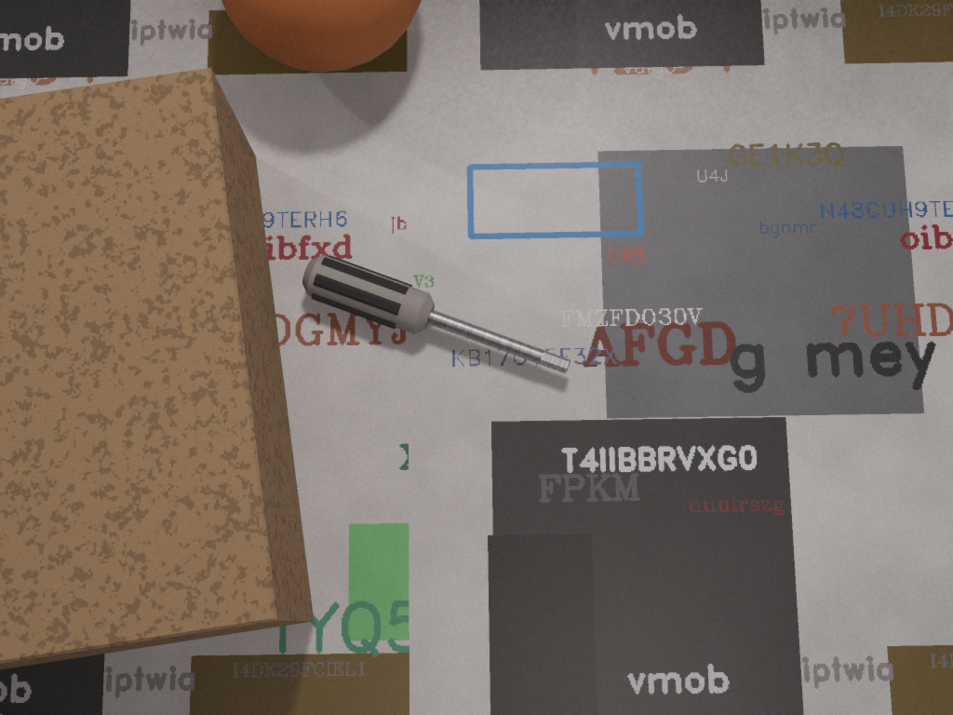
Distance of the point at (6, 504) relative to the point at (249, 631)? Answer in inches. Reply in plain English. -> Around 4.2 inches, point to point.
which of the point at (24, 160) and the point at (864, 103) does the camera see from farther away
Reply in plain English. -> The point at (864, 103) is more distant.
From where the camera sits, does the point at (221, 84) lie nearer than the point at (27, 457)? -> No.
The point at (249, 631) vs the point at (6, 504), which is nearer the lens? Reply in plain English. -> That would be the point at (6, 504).
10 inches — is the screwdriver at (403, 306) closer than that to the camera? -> No.
